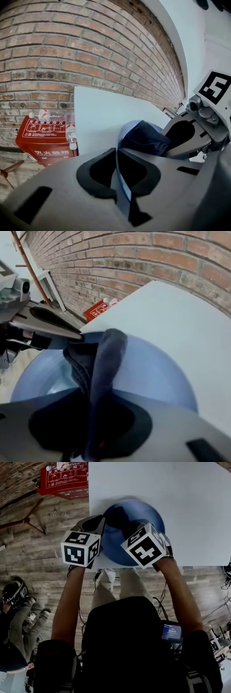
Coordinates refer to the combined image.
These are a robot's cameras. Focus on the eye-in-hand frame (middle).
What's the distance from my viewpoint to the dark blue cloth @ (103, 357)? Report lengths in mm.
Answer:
102 mm
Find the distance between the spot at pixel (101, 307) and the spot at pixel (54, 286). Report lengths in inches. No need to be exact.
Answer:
48 in
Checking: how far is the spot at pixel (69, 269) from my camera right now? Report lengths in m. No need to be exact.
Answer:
0.63 m
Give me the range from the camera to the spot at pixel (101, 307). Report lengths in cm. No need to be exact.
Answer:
59 cm
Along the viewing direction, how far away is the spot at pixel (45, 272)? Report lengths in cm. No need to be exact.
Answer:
85 cm
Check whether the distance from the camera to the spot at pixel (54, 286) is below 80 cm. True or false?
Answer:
False
